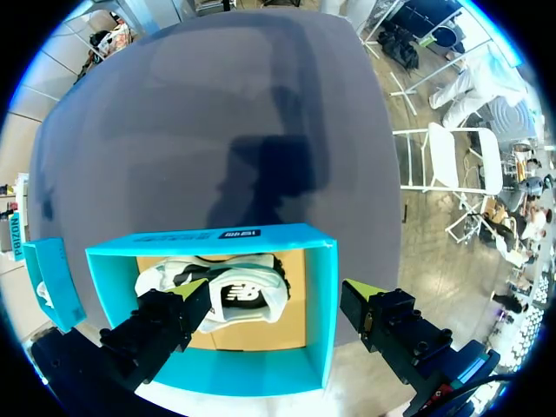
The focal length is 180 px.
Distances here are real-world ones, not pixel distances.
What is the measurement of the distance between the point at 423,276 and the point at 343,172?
1.744m

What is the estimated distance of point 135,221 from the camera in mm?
303

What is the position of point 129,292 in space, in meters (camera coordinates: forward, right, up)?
(0.255, -0.299, -0.161)

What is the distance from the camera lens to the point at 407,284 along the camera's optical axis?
1.255m

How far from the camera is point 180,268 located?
265mm

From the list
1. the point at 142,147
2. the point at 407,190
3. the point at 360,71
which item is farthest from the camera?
the point at 407,190

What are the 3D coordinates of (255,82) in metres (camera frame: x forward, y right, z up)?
(0.307, -0.043, 0.268)

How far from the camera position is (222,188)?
316mm

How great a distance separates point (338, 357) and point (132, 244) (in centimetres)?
183.6

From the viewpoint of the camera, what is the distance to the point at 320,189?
330 mm

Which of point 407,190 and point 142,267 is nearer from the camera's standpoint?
point 142,267

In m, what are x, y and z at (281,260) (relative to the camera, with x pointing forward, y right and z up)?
(0.328, 0.008, -0.087)

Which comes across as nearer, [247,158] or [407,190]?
[247,158]

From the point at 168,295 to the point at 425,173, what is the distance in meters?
1.817

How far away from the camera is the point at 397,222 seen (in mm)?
350

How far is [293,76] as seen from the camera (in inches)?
12.28

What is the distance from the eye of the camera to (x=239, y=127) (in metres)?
0.311

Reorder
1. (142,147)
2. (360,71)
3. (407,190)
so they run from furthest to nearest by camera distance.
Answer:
(407,190)
(360,71)
(142,147)

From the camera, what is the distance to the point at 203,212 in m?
0.315

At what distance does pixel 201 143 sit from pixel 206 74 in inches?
6.86

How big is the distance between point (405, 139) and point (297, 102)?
135.2 centimetres

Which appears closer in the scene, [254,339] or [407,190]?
[254,339]

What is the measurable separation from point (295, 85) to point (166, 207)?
0.356m
